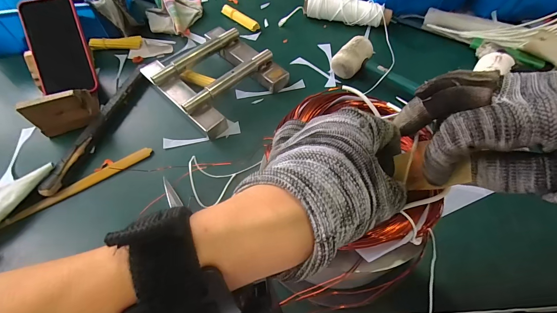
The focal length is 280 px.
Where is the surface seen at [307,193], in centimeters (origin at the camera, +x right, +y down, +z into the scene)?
(1.2, 1.5, 11.2)

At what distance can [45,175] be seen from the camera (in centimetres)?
39.2

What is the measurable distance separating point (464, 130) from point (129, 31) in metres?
0.650

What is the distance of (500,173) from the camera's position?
15.6 cm

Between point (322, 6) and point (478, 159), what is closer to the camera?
point (478, 159)

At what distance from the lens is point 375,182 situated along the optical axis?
0.470ft

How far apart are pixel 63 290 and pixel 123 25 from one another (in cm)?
63.2

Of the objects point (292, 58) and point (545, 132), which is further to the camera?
point (292, 58)

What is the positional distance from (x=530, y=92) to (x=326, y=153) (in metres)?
0.108

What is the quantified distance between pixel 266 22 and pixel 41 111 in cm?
42.9

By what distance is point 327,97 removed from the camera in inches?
9.35

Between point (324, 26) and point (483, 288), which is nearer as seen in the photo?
point (483, 288)

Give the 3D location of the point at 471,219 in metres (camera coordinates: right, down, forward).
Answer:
(0.246, 0.081, 0.360)

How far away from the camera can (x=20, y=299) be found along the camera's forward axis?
0.085m

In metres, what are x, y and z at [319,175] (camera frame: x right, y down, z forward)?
(0.018, 0.008, 0.124)

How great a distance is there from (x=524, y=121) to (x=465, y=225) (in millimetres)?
275

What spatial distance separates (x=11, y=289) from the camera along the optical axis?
0.283 ft

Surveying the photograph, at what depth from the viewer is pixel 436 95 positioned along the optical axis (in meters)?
0.177

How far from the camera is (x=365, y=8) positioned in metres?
0.547

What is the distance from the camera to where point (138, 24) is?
58.7cm

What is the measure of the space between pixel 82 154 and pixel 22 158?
101 millimetres

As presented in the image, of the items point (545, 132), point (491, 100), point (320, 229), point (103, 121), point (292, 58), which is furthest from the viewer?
point (292, 58)

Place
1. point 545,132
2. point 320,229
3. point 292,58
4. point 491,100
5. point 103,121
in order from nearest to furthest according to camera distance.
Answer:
point 320,229 < point 545,132 < point 491,100 < point 103,121 < point 292,58
